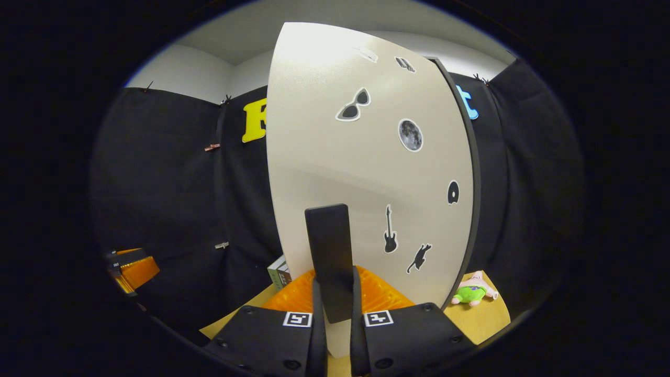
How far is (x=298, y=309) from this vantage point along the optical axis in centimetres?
7.1

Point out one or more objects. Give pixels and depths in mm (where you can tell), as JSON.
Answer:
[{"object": "plush toy", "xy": [469, 293]}, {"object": "cabinet door", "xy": [335, 157], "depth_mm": 131}]

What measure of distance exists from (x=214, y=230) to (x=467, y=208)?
3.888 feet

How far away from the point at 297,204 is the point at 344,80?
0.442ft

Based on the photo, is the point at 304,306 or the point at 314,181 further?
the point at 314,181

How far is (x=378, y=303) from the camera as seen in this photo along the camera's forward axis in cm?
7.4

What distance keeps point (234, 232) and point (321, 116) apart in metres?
1.00

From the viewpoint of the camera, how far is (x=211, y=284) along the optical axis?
2.615ft

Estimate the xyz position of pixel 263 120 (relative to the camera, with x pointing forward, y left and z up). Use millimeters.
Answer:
(807, 411, 463)

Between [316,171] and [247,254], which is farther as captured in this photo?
[247,254]

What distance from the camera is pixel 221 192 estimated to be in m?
0.84

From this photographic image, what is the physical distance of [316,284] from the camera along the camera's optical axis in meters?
0.10

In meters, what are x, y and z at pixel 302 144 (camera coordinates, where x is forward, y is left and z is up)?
(0.124, 0.026, 0.042)

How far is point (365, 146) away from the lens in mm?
137

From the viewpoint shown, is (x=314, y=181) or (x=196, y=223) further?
(x=196, y=223)

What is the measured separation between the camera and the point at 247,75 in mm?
826

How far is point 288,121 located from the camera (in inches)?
4.67

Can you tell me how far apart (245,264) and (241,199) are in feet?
1.54
